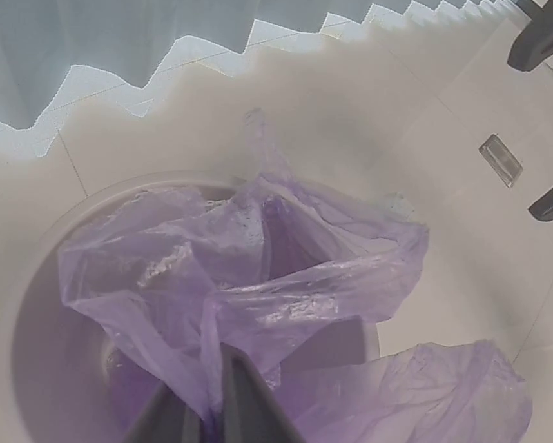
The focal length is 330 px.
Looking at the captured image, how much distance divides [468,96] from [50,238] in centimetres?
99.6

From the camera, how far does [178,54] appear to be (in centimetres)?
58.7

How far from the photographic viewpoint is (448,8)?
1.091m

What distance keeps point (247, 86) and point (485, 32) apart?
1.126m

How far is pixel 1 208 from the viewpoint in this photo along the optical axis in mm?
374

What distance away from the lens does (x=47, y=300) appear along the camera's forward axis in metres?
0.180

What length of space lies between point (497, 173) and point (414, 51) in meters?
0.396

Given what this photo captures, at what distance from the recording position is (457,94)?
816mm

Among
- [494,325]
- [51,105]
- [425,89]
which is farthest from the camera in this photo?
[425,89]

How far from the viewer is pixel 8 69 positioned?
0.293 metres

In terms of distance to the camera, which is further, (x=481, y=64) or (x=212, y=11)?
(x=481, y=64)

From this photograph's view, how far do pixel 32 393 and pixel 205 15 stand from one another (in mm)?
606

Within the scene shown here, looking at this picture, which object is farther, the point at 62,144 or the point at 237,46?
the point at 237,46

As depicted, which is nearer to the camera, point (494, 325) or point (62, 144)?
point (62, 144)

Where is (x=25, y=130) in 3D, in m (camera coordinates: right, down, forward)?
(-0.401, -0.141, 0.428)

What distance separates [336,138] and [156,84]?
1.132ft

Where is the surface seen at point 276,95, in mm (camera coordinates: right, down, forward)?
(5, -237, 613)

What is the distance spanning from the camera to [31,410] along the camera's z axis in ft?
0.463

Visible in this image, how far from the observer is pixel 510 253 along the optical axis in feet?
2.081

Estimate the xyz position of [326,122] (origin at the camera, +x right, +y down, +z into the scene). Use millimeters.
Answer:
(98, -183, 620)

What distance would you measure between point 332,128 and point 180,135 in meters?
0.282

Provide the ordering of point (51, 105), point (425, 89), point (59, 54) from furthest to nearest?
point (425, 89), point (51, 105), point (59, 54)

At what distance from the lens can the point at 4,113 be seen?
351 millimetres
